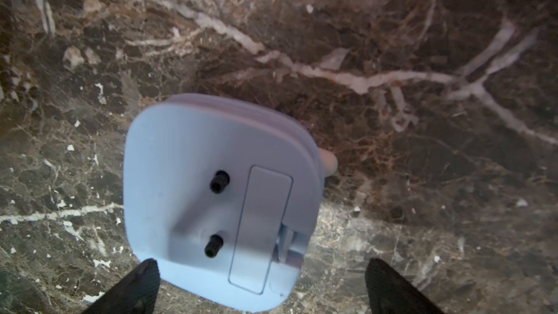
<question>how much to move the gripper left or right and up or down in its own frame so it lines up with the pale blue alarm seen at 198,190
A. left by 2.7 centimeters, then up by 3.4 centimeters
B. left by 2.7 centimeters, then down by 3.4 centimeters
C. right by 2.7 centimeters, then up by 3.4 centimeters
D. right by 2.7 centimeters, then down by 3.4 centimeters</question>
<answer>A</answer>
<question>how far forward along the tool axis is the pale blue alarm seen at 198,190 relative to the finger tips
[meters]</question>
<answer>0.009 meters</answer>
